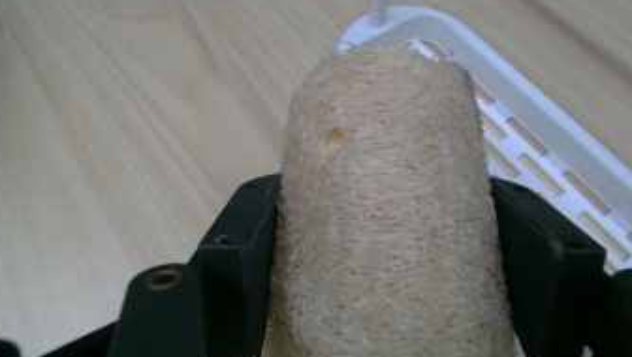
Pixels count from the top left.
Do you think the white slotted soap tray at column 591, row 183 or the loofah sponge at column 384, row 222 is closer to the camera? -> loofah sponge
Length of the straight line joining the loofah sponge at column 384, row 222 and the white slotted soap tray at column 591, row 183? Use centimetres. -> 13.8
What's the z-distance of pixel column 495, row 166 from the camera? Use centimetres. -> 16.2
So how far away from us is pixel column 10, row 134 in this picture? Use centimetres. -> 17.8
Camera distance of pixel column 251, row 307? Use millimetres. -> 68
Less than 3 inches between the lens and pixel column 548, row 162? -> no
